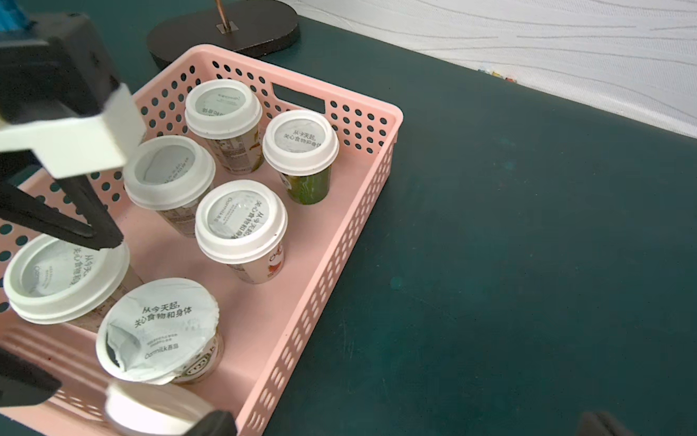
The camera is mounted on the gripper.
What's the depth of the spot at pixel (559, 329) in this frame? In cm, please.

32.3 cm.

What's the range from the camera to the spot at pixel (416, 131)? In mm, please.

487 mm.

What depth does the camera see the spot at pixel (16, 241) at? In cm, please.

33.9 cm.

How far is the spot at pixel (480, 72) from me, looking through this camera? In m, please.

0.565 m.

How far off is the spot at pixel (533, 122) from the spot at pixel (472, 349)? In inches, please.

13.5 in.

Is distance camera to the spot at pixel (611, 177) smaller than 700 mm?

Yes.

